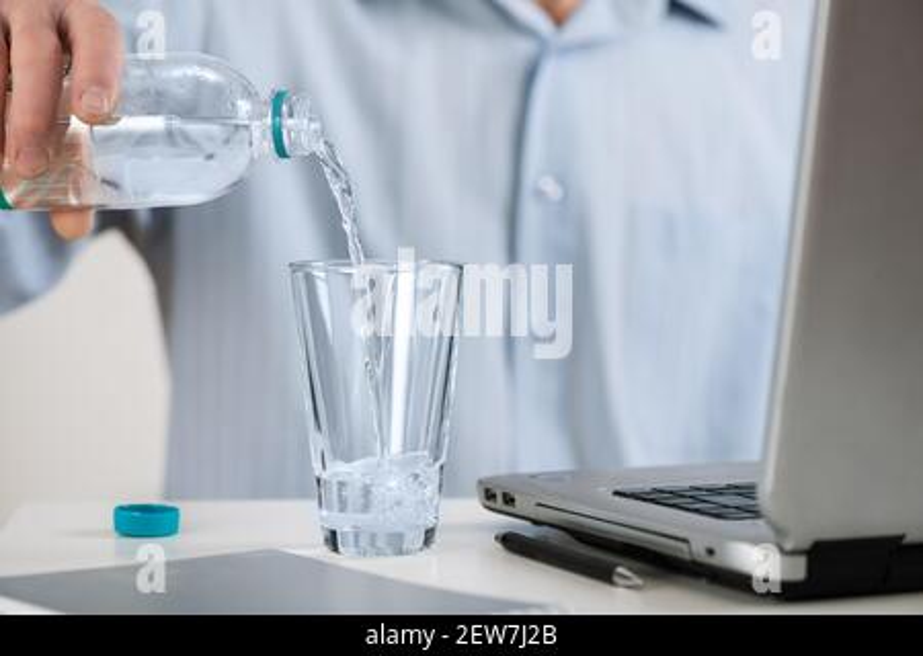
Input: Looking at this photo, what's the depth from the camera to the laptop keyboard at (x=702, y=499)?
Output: 1099 mm
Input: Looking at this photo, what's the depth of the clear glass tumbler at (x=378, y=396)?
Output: 1063 mm
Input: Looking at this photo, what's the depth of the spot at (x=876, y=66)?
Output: 936 mm
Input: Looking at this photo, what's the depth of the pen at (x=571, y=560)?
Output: 1034 mm
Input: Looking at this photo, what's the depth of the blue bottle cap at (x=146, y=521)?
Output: 1158 mm
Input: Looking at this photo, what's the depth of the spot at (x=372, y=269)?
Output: 1057 mm
